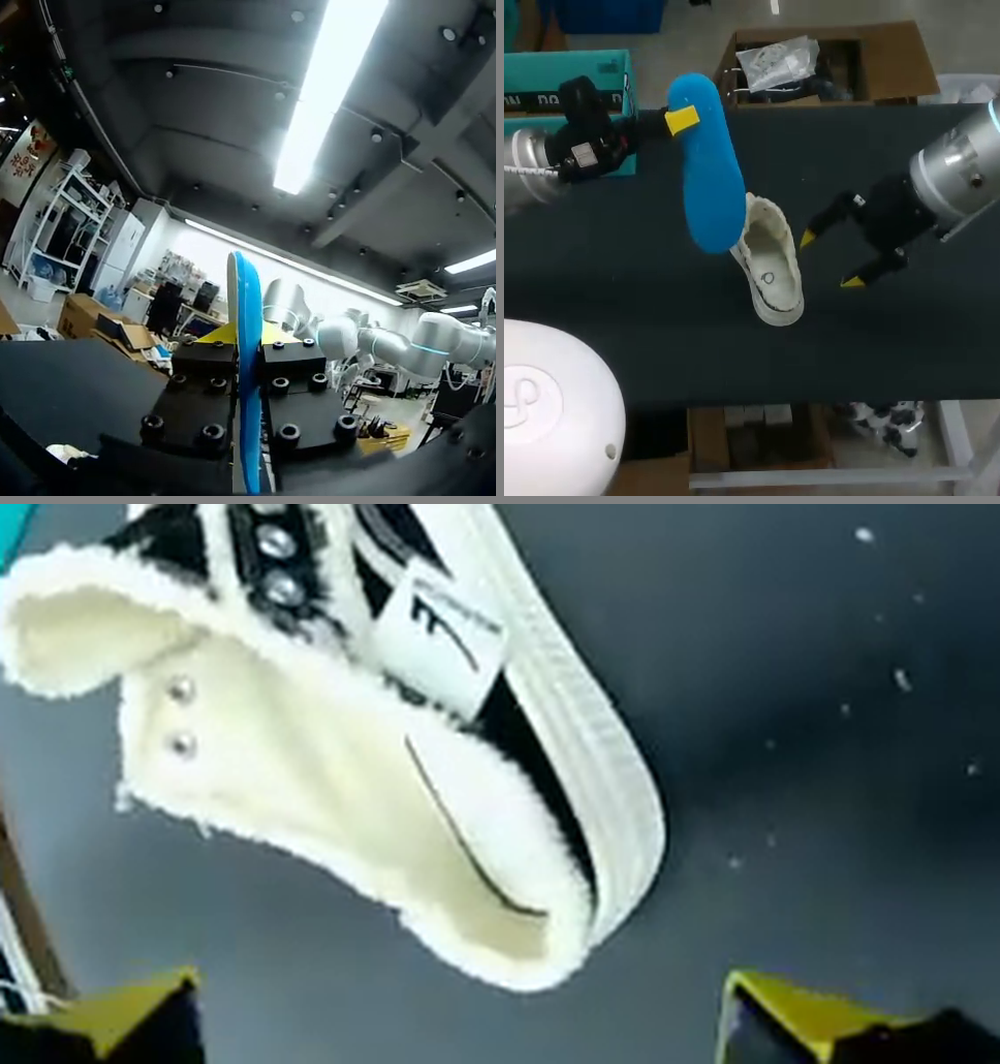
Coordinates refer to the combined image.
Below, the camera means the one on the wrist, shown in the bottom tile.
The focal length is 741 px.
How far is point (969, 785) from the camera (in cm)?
15.9
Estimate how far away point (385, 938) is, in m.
0.31
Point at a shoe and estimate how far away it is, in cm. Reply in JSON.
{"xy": [336, 654], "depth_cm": 17.2}
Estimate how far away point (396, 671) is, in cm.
18.4
